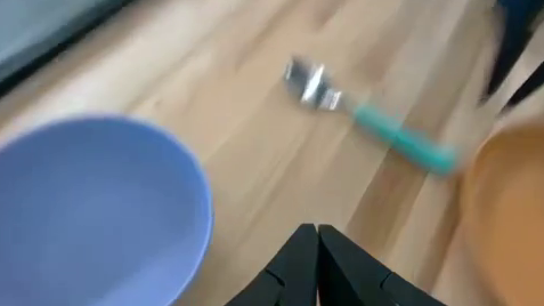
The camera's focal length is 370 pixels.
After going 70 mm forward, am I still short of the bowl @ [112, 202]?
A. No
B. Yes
B
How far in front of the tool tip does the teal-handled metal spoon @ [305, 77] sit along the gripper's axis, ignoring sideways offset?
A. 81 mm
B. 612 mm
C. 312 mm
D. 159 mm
C
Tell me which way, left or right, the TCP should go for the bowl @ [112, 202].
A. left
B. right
A
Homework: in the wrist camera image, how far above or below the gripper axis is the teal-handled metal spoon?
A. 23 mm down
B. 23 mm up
B
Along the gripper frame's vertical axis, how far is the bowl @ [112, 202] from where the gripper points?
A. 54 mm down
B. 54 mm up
A
